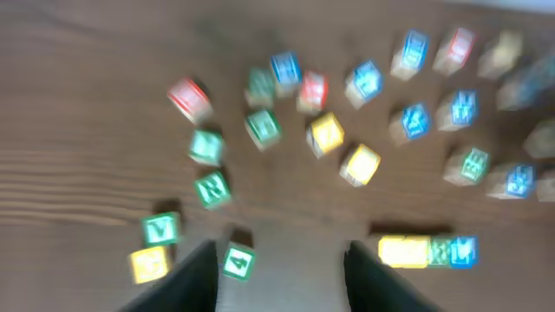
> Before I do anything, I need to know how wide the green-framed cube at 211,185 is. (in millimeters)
A gripper closing on the green-framed cube at 211,185 needs an opening of about 31 mm.
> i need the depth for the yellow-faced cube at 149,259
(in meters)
The yellow-faced cube at 149,259 has a depth from the camera of 0.280 m.
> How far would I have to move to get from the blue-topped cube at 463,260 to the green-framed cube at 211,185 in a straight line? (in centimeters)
The direct distance between the blue-topped cube at 463,260 and the green-framed cube at 211,185 works out to 30.3 cm.
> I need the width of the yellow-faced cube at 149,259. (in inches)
The yellow-faced cube at 149,259 has a width of 1.4 in.
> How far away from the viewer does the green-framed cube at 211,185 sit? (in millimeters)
Measured from the camera, the green-framed cube at 211,185 is 302 mm away.
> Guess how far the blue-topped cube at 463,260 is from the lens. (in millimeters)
The blue-topped cube at 463,260 has a depth from the camera of 327 mm.
